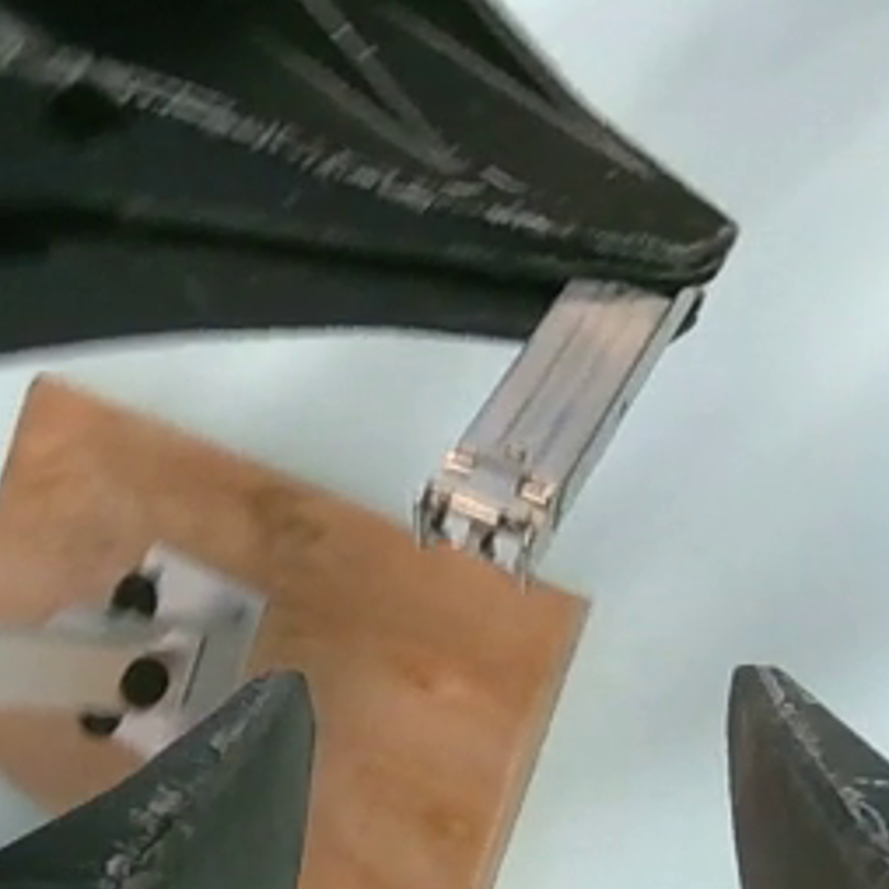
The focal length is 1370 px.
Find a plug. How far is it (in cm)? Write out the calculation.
Pixel: (561, 418)
Opposite edges: (501, 378), (607, 445)
Size in the image = √((607 − 501)² + (445 − 378)²) = 125 px
Real size ≈ 1.5 cm
Distance from the camera = focal length × real size / size in the image = 1370 × 1.5 / 125 = 16.4 cm
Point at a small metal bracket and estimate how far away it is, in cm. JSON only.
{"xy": [120, 663], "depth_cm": 61.5}
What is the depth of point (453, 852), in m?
0.57
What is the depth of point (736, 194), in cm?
55.2
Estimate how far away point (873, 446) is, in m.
0.50
